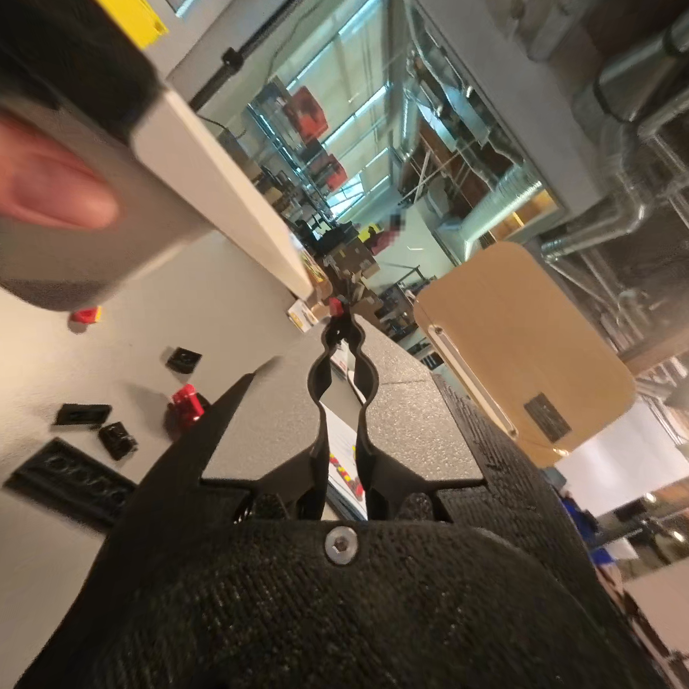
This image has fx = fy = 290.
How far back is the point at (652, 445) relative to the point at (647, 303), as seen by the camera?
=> By about 171.7 centimetres.
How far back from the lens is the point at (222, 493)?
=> I'd say 6.2 centimetres.
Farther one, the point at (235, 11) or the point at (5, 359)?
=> The more distant is the point at (235, 11).
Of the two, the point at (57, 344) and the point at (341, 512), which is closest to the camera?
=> The point at (57, 344) is closest.
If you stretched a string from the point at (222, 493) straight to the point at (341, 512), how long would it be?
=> It comes to 21.1 centimetres.
